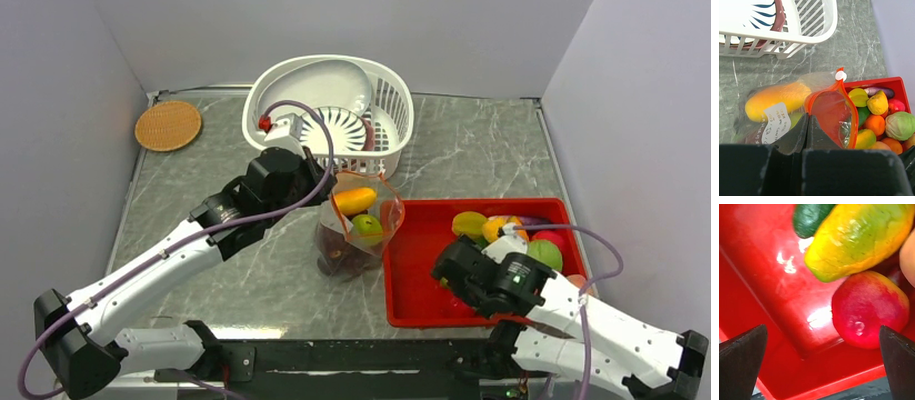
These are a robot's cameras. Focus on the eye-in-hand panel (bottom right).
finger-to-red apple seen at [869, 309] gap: 0.049 m
